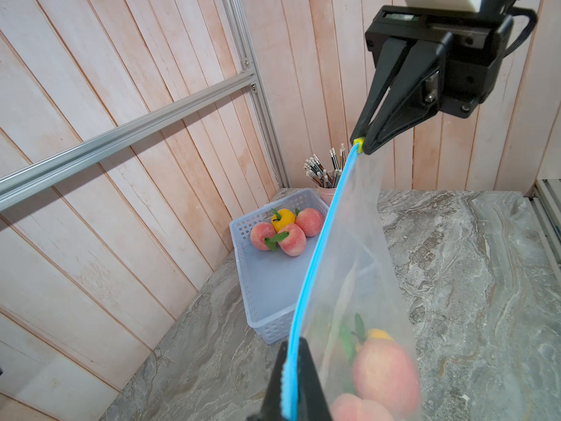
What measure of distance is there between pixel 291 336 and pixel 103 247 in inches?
18.33

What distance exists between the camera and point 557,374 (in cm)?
28.5

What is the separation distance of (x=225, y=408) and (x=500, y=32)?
1.738 feet

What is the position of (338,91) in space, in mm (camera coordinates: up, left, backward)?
(305, -161, -646)

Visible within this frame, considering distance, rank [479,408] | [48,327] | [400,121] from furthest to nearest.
[48,327] → [479,408] → [400,121]

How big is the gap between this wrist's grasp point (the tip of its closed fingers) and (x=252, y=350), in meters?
0.406

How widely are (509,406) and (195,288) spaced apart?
1.952 feet

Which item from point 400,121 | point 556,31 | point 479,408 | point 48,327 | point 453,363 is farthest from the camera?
point 556,31

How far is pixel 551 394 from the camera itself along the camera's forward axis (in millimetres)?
274

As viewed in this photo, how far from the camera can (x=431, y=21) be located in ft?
0.566

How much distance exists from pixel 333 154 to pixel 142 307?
54.5 cm

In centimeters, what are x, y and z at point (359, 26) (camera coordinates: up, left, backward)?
(40.5, -18.8, -55.4)

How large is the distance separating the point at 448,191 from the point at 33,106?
0.849 m

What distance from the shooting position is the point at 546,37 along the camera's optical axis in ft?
1.397

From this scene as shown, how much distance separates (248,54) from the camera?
26.92 inches

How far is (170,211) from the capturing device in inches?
21.22

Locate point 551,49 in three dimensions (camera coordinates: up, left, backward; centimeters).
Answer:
(29.0, -52.2, -43.0)

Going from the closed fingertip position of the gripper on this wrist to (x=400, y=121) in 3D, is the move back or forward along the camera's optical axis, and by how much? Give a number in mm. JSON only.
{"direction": "forward", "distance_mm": 97}

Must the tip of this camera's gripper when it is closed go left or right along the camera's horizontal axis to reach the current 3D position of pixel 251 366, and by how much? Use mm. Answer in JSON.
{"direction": "left", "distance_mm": 55}

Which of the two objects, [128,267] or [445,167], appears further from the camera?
[445,167]

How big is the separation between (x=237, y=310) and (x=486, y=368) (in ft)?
1.449

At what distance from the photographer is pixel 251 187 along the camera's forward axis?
0.756m

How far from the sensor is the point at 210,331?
1.665ft

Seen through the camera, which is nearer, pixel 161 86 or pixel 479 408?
pixel 479 408

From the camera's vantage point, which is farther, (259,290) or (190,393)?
(259,290)

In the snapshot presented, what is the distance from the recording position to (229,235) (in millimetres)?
685

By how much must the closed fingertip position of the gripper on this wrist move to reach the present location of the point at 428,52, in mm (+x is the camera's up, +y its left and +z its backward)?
(159, -102, -73)
